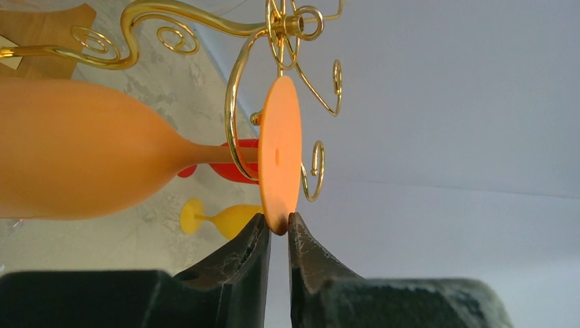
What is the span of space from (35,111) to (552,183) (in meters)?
1.051

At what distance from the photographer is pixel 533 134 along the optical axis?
65.2 centimetres

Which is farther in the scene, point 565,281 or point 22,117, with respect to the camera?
point 565,281

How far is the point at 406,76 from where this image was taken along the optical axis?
0.590m

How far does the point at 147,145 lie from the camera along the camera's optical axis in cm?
14.0

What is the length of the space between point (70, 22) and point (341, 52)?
0.428 metres

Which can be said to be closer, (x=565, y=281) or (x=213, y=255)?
(x=213, y=255)

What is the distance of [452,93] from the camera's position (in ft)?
1.978

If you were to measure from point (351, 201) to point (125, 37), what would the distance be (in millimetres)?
844

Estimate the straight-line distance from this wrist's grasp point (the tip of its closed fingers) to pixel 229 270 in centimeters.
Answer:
7.4

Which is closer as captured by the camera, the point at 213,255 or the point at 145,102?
the point at 213,255

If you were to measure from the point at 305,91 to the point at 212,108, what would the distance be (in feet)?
0.712

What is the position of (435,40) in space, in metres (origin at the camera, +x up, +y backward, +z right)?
(0.221, -0.509, 0.247)

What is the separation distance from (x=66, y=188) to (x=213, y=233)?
1.880 feet

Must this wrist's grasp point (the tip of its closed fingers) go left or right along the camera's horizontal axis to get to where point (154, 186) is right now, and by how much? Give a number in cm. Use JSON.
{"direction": "left", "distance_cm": 6.5}

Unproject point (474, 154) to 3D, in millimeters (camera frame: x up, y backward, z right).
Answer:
(33, -753, 465)

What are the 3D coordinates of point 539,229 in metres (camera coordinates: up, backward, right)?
(-0.173, -0.806, 0.680)

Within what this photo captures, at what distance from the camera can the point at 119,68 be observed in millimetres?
284

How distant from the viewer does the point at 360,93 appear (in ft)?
2.155

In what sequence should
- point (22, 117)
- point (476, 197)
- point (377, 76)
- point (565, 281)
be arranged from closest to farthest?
point (22, 117) < point (377, 76) < point (565, 281) < point (476, 197)

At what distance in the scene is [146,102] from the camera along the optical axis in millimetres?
481

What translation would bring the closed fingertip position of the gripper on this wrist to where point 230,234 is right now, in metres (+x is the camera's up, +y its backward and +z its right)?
(-0.101, -0.395, -0.111)

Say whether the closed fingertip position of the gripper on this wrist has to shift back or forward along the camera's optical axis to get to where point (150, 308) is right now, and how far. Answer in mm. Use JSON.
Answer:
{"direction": "back", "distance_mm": 117}

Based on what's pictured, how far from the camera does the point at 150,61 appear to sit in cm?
48.1

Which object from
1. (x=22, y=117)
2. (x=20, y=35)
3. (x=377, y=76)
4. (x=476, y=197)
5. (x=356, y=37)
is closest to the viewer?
(x=22, y=117)

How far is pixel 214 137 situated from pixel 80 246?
1.115 ft

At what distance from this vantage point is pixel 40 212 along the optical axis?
0.149 m
